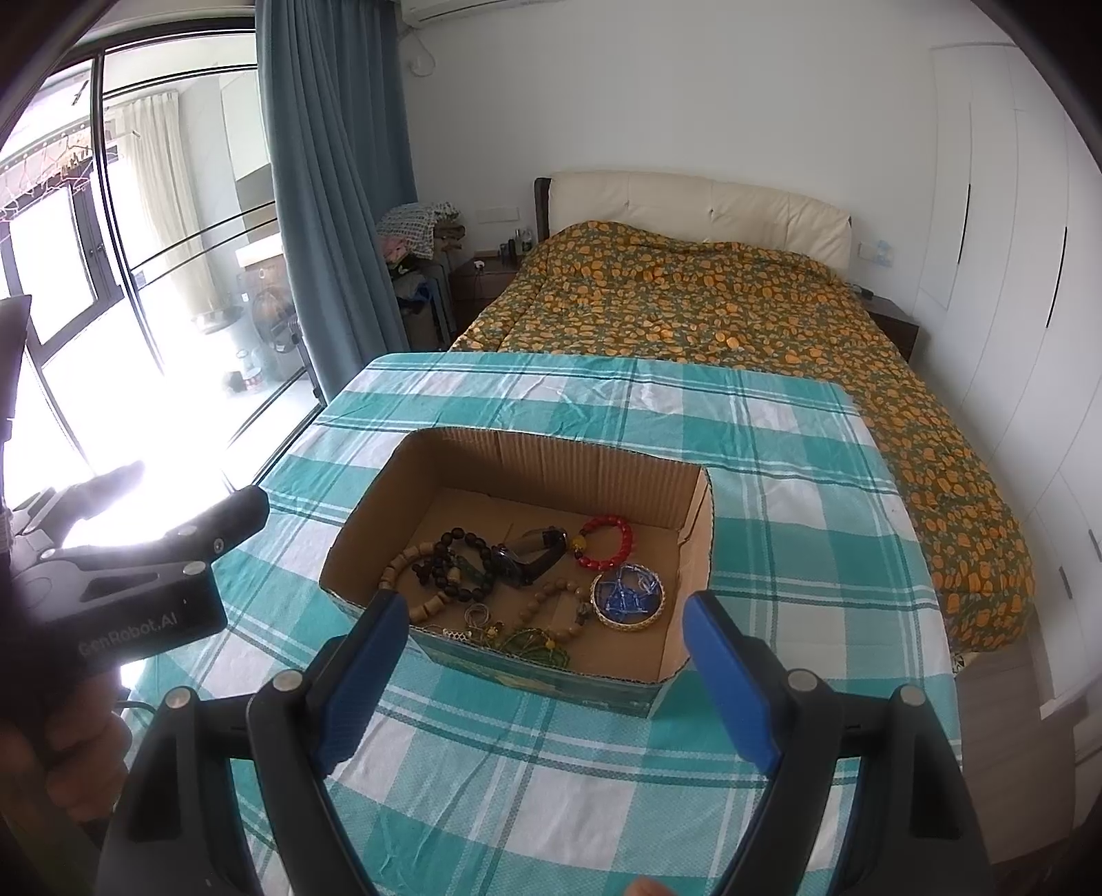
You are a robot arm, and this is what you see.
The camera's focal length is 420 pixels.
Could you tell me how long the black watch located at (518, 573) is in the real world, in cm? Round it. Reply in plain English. I make the black watch located at (518, 573) about 7 cm.
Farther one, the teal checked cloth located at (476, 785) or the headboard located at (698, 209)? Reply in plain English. The headboard is further away.
